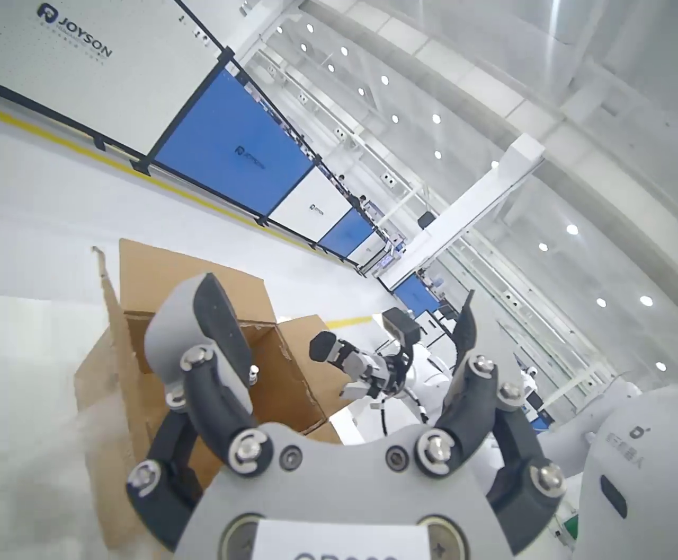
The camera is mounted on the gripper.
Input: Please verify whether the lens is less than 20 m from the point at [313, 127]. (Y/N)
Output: Y
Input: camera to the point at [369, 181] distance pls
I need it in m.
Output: 6.61 m
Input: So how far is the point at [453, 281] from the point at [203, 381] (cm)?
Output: 746 cm
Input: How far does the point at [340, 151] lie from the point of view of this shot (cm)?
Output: 663 cm
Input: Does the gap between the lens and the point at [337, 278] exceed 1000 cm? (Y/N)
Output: N
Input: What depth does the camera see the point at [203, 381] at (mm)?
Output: 71 mm
